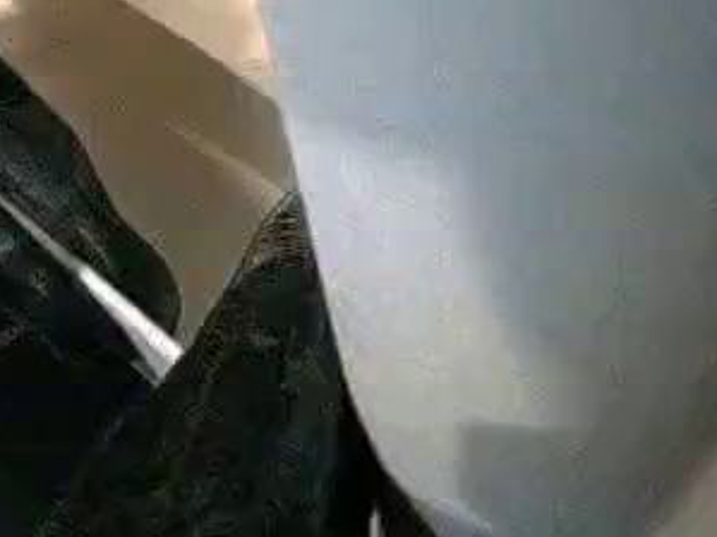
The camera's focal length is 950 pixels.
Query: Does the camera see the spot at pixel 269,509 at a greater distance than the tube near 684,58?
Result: Yep
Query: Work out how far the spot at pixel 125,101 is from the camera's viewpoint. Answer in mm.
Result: About 283 mm
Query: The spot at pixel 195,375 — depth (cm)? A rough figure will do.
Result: About 7 cm
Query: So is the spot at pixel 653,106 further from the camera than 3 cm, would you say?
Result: Yep
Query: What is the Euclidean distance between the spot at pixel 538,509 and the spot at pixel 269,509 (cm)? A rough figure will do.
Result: About 2 cm
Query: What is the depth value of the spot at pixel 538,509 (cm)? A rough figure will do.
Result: About 7 cm
